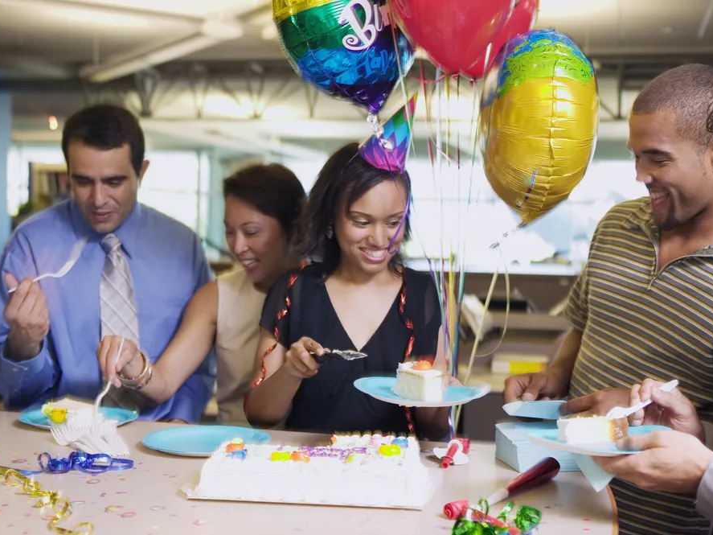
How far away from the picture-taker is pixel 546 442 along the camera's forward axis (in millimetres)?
1346

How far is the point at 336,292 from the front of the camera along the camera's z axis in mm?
2077

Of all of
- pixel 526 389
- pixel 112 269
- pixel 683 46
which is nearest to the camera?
pixel 526 389

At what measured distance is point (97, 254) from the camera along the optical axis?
240cm

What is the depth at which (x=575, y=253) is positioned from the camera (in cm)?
1159

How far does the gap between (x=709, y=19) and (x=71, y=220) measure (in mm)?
7313

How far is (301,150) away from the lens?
44.3ft

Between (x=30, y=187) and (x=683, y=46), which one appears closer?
(x=683, y=46)

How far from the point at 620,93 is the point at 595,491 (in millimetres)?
9284

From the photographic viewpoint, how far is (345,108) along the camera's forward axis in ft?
40.9

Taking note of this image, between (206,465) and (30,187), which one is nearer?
(206,465)

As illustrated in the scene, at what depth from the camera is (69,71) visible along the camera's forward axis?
38.5 ft

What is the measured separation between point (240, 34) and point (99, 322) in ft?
19.6

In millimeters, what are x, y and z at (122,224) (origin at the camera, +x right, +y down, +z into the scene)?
(-716, -130, 2453)

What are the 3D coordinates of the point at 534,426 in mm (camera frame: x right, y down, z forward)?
(380, 341, 1705)

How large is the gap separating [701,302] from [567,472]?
49cm

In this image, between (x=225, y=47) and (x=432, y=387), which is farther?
(x=225, y=47)

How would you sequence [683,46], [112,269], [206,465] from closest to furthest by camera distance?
1. [206,465]
2. [112,269]
3. [683,46]

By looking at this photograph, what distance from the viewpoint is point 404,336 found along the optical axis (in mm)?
2028

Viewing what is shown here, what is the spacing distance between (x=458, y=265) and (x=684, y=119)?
22.7 inches

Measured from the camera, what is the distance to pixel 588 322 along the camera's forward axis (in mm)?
2015

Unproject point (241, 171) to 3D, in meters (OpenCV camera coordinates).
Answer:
(-0.35, -0.29, 2.41)

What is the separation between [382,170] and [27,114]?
1197 cm
